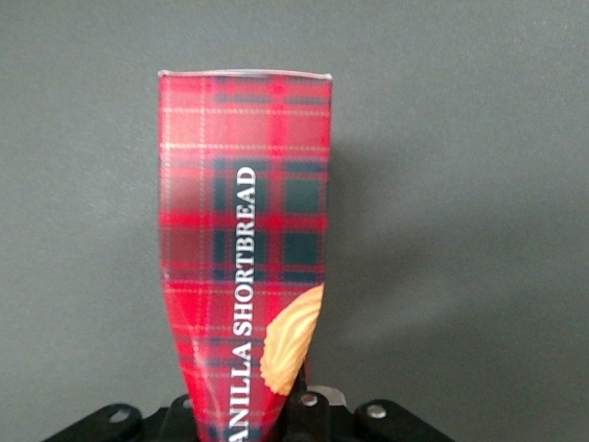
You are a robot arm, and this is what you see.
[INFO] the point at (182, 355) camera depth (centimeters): 9.4
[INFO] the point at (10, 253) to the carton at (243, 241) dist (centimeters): 17.4
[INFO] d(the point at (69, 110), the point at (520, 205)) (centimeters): 22.5
